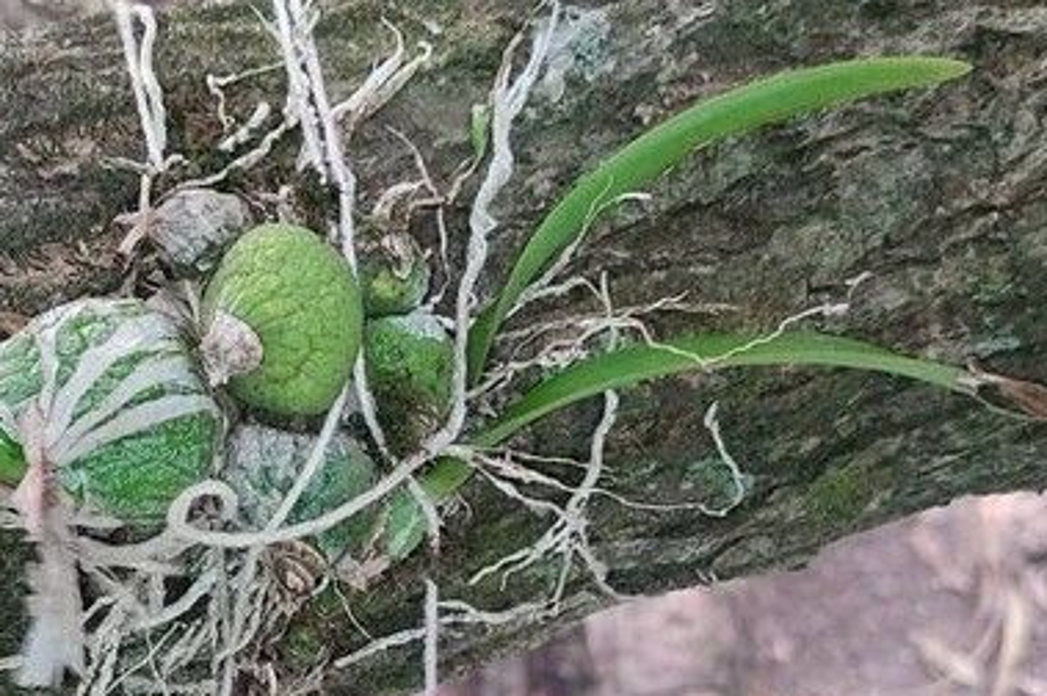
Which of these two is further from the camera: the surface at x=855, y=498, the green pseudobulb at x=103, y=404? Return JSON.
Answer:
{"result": "surface at x=855, y=498"}
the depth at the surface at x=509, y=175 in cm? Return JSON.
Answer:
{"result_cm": 41.6}
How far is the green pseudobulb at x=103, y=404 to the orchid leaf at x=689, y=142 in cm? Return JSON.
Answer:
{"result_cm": 9.3}
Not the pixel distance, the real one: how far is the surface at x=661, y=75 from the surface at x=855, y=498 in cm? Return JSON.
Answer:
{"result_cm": 8.5}
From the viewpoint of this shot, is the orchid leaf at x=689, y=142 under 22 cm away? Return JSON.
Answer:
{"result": false}
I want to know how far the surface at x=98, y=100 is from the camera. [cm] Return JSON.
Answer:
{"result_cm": 41.5}
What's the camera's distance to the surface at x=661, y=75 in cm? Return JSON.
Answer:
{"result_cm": 42.0}
